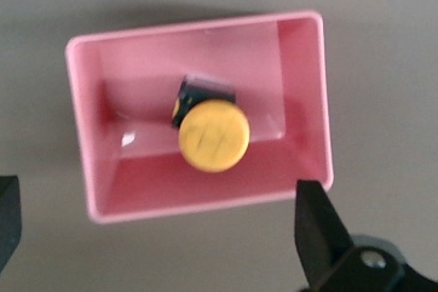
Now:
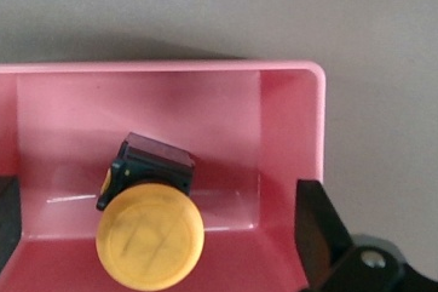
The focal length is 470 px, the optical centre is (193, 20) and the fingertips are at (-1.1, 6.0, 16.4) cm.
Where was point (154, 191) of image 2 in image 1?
[214, 105]
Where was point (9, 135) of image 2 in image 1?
[100, 84]
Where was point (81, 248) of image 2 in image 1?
[159, 159]
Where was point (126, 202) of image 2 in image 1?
[196, 114]
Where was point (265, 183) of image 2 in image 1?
[287, 103]
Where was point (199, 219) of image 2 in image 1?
[245, 122]
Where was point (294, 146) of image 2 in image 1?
[305, 74]
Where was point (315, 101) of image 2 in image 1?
[317, 40]
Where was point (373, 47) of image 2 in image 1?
out of view
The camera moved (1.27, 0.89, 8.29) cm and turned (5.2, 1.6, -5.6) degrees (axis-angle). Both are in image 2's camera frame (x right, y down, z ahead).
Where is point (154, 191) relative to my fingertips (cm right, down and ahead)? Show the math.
In image 1: (214, 105)
Lens distortion: small
With the camera's turn undone = (214, 105) rotated by (-5.2, -1.6, 5.6) degrees = (191, 151)
Shift in y = 151 - 191 = -40 px
Pixels from centre = 151 - 20 = 131 px
Depth = (focal length · move down - pixels from centre · move ahead) / shift = (470 · 0.89 - 131 · 8.29) / (-40) = (418.3 - 1085.99) / (-40) = -667.69 / (-40) = 16.7 cm
Right of the camera = (x - centre x) · depth / focal length = (154 - 193) · 16.7 / 470 = -1.4 cm
Down from the camera = (y - centre y) · depth / focal length = (191 - 20) · 16.7 / 470 = 6.1 cm
From the fingertips = (right, down, depth) - fingertips = (-1.4, 6.1, 16.7) - (-1.1, 6.0, 16.4) = (-0.3, 0.1, 0.3) cm
Between the fingers? yes
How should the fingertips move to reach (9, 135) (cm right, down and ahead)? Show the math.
In image 1: (100, 84)
Lens distortion: small
With the camera's turn undone = (100, 84) rotated by (-5.2, -1.6, 5.6) degrees = (77, 118)
Shift in x = 77 - 9 = 68 px
Pixels from centre = 77 - 193 = -116 px
Depth = (focal length · move right - pixels from centre · move ahead) / shift = (470 · 1.27 - (-116) · 8.29) / 68 = (596.9 - (-961.64)) / 68 = 1558.54 / 68 = 22.9 cm
Right of the camera = (x - centre x) · depth / focal length = (9 - 193) · 22.9 / 470 = -9.0 cm
Down from the camera = (y - centre y) · depth / focal length = (135 - 20) · 22.9 / 470 = 5.6 cm
From the fingertips = (right, down, depth) - fingertips = (-9.0, 5.6, 22.9) - (-1.1, 6.0, 16.4) = (-7.9, -0.4, 6.5) cm
Between the fingers? no
